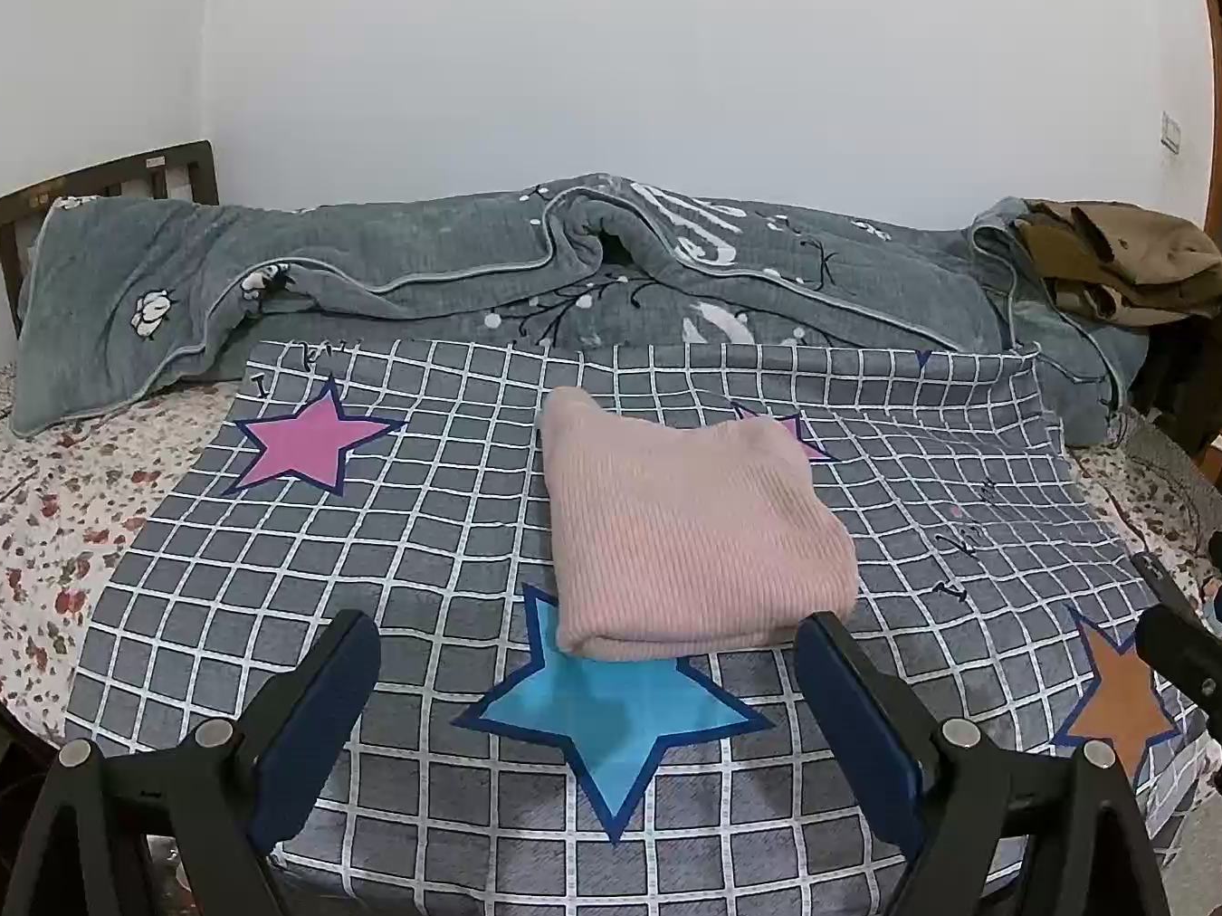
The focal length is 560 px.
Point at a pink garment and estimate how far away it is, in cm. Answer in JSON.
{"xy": [693, 539], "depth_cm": 33.7}
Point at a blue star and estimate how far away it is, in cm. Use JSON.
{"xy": [613, 715], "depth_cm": 29.1}
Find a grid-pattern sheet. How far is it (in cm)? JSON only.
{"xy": [749, 846], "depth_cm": 24.5}
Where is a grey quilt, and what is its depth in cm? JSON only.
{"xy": [145, 294], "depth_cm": 56.3}
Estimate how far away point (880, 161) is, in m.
0.83
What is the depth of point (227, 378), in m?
0.61
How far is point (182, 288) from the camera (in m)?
0.60
